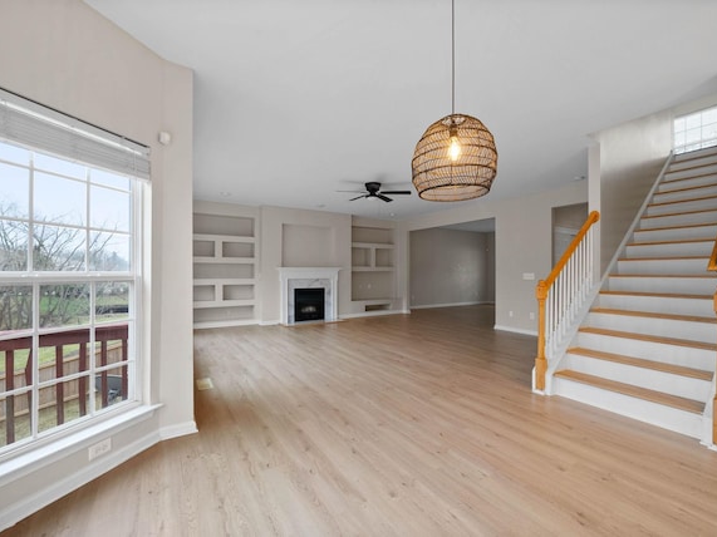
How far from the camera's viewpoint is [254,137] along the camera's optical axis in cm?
368

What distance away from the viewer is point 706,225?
3585mm

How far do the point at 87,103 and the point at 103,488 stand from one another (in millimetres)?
2176

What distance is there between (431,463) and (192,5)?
10.1 feet

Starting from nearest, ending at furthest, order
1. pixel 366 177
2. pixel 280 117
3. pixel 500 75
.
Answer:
pixel 500 75, pixel 280 117, pixel 366 177

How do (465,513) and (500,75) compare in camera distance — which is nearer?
(465,513)

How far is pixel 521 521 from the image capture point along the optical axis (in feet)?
5.05

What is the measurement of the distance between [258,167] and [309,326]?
371 centimetres

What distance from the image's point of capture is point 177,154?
233 cm

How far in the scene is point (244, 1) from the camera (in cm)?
178

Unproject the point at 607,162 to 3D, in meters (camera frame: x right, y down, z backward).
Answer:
(2.92, -1.24, -3.72)

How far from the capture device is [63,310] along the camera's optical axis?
1.82 m

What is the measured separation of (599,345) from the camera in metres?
3.21

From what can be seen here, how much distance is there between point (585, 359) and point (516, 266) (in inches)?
139

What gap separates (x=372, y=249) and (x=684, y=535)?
788cm

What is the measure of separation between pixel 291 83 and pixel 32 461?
113 inches

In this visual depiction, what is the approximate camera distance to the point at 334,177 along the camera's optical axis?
528 cm

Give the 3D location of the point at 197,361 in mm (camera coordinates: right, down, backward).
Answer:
(-2197, 1283, -4366)

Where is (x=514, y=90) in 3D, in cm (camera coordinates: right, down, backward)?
(132, -150, -269)

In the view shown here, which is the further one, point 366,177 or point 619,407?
point 366,177

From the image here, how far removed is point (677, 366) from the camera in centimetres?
270

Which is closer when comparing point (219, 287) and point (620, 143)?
point (620, 143)

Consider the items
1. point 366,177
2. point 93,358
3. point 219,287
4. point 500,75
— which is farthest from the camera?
point 219,287
